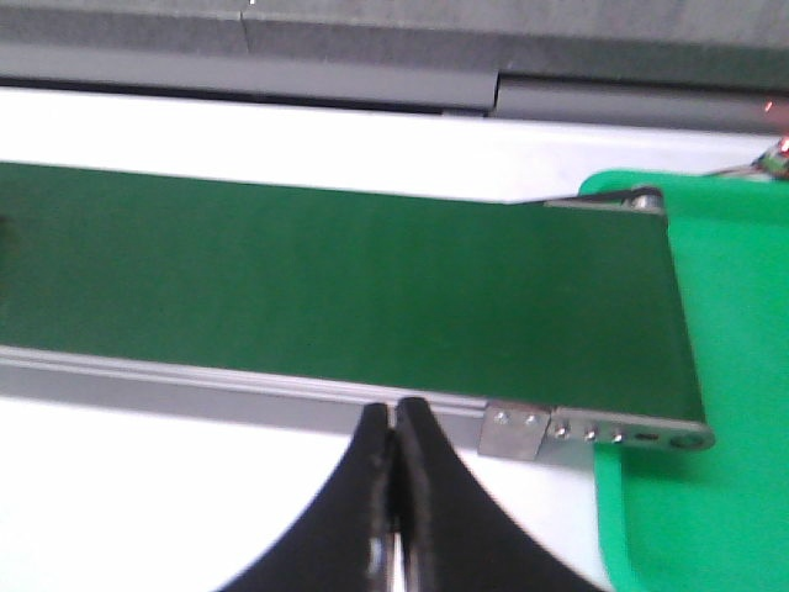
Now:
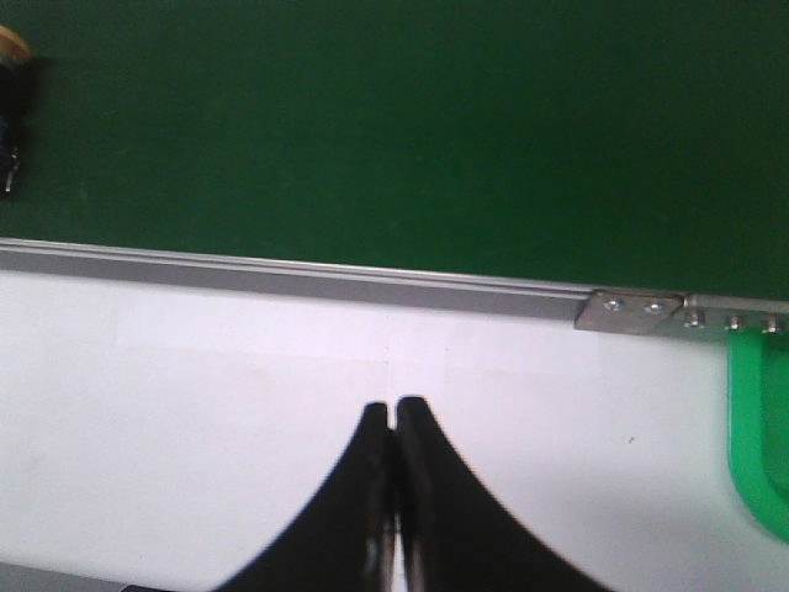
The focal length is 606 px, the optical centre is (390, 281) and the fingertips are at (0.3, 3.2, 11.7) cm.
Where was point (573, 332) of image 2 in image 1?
[479, 459]
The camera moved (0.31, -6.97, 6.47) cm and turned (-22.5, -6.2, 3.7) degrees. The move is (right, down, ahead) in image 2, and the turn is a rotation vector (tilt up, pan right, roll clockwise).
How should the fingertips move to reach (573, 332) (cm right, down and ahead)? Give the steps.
In image 1: (479, 459)
Lens distortion: small
With the camera's turn undone = (479, 459) rotated by (22.5, 6.2, -3.7) degrees = (547, 209)
Parallax in y = 209 − 332 = -123 px
Pixels from centre = 209 − 281 = -72 px
Depth = (focal length × move down − pixels from centre × move ahead) / parallax = (606 × (-6.97) − (-72) × 6.47) / (-123) = (-4223.82 − (-465.84)) / (-123) = -3757.98 / (-123) = 30.6 cm
Right of the camera = (x − centre x) × depth / focal length = (573 − 390) × 30.6 / 606 = 9.2 cm
Down from the camera = (y − centre y) × depth / focal length = (332 − 281) × 30.6 / 606 = 2.6 cm
From the fingertips = (right, down, depth) − fingertips = (9.2, 2.6, 30.6) − (0.3, 3.2, 11.7) = (8.9, -0.6, 18.9) cm
If I closed now, would that point be between the fingertips? no
